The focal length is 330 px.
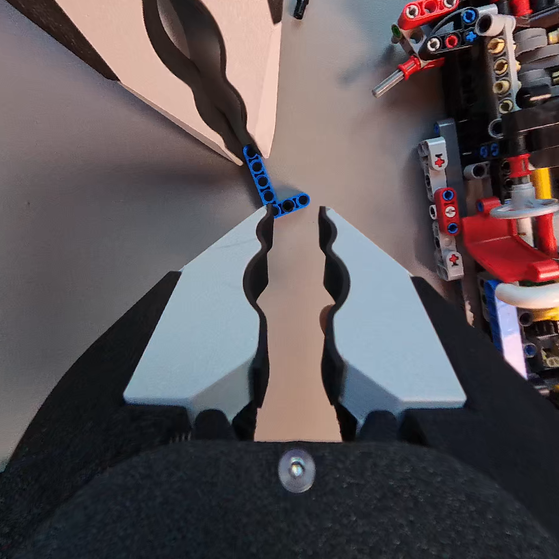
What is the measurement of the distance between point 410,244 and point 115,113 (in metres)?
0.170

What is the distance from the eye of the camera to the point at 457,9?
0.402 feet

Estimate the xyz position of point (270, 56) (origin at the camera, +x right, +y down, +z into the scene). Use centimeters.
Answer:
(-0.3, -8.2, 11.1)

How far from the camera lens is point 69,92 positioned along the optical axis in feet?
0.537

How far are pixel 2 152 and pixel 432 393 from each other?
0.736 ft

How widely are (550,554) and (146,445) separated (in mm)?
60

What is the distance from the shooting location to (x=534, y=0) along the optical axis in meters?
0.118

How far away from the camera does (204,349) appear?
7.6 cm

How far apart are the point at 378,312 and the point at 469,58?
0.426ft

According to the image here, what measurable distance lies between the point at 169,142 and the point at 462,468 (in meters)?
0.175

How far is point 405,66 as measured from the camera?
5.28 inches

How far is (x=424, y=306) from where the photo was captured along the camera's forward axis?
83mm

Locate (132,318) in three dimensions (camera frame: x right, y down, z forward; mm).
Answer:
(-36, 9, 84)

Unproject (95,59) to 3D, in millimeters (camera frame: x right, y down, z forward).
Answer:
(-63, -75, 108)

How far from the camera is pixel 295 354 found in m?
0.193

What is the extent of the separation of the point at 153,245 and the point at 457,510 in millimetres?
171

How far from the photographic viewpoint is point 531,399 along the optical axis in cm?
6.4

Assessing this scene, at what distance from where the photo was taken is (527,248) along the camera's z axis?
0.137m
